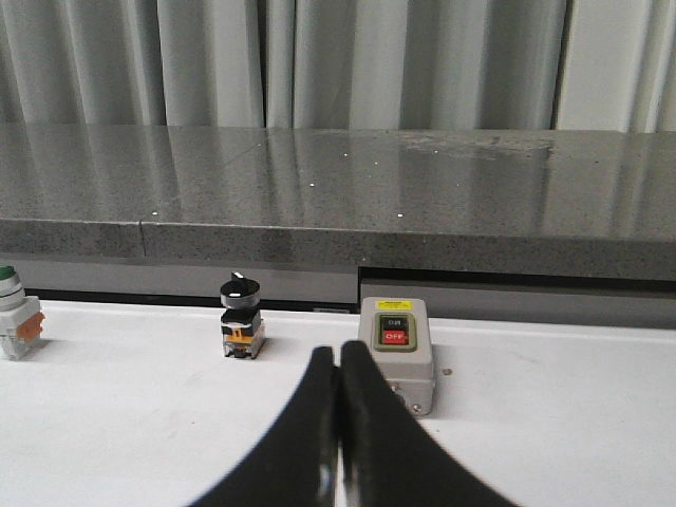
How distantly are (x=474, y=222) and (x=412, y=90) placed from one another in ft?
2.098

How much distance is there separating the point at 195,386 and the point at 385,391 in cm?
37.9

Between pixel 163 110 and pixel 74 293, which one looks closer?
pixel 74 293

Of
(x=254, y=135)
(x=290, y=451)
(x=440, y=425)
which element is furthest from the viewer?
(x=254, y=135)

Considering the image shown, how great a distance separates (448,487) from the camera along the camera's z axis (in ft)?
0.207

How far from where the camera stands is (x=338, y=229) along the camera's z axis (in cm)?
51.0

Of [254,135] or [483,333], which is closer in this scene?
[483,333]

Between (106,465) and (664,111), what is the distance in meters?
1.116

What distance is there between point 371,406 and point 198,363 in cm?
40.9

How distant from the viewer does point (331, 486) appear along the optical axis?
66 mm

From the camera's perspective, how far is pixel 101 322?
21.03 inches

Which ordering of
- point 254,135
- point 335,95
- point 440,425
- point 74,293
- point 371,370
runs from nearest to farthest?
point 371,370, point 440,425, point 74,293, point 254,135, point 335,95

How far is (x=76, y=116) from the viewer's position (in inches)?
47.49

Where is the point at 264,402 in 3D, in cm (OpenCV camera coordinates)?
(-5.6, 12.9, 41.6)

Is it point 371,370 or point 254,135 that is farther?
point 254,135

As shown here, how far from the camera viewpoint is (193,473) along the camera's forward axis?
34.9 centimetres

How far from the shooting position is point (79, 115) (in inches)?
47.46

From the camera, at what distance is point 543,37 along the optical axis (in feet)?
3.312

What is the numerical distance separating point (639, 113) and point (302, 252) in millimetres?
849

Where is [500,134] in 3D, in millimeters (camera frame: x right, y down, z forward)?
(322, -208, 1018)

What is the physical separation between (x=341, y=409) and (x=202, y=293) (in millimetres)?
495

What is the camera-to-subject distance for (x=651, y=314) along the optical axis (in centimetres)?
51.3

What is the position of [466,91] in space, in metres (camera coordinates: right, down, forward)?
(0.270, -0.308, 1.073)
